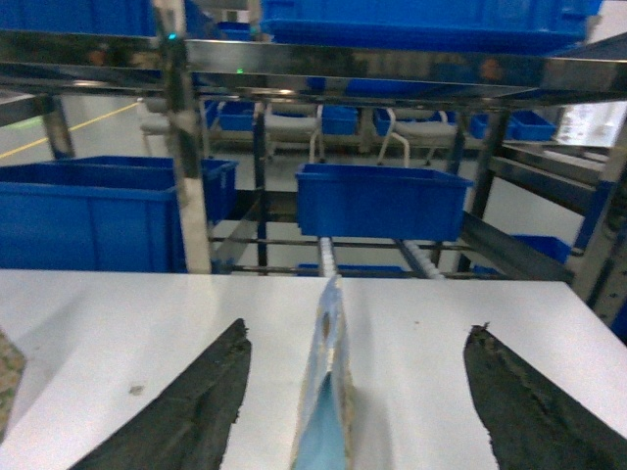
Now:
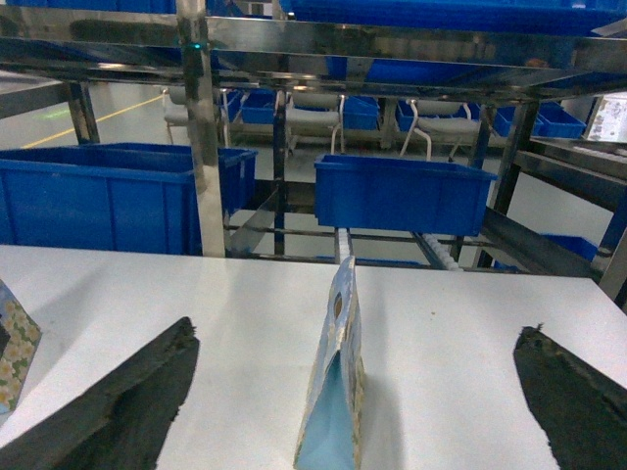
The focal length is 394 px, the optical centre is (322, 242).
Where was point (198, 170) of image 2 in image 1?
[180, 185]
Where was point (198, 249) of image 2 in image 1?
[182, 264]
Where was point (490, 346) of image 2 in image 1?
hidden
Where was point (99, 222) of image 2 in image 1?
[80, 242]
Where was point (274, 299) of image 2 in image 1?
[261, 314]
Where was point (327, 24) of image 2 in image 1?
[305, 47]
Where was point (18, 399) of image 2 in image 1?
[4, 432]
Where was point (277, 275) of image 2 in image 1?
[263, 290]
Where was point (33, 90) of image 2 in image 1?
[5, 105]
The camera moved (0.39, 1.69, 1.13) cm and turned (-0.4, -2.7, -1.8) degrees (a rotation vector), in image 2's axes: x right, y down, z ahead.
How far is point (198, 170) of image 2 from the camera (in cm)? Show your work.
Same point in image 1: (180, 185)
Lens distortion: small
Corrected for the turn = (180, 185) rotated by (0.4, 2.7, 1.8) degrees = (202, 179)
Disparity in y = 179 - 170 = 9 px, too small to triangulate
Depth: about 57.6 cm
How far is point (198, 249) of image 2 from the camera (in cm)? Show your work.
Same point in image 1: (182, 264)
Lens distortion: small
Corrected for the turn = (182, 264) rotated by (0.4, 2.7, 1.8) degrees = (202, 257)
Disparity in y = 257 - 249 = 8 px, too small to triangulate
Depth: about 77.7 cm
